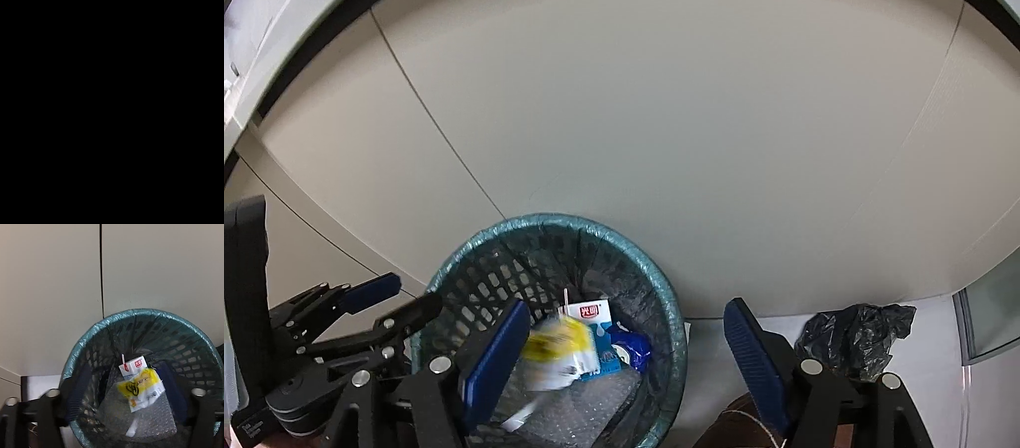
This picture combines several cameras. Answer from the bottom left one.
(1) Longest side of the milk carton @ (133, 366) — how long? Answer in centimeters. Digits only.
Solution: 7.2
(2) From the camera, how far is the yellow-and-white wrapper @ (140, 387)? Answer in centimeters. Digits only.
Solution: 33.2
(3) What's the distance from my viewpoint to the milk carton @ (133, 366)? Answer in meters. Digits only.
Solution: 0.368
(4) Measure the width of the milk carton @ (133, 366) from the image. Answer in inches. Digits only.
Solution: 1.5
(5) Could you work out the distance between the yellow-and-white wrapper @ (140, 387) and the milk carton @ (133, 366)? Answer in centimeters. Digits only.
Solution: 6.0
